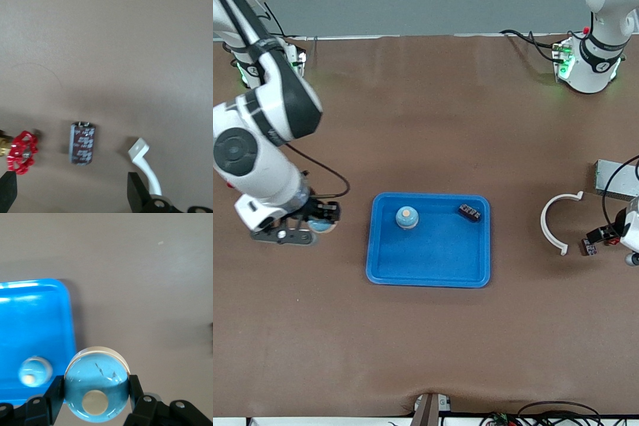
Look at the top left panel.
**Question:** After going 4 centimeters forward, am I still short of the capacitor at [82, 143]?
**Answer:** Yep.

**Question:** How far should you strafe to line up with the capacitor at [82, 143] (cm)?
**Answer:** right 0.9

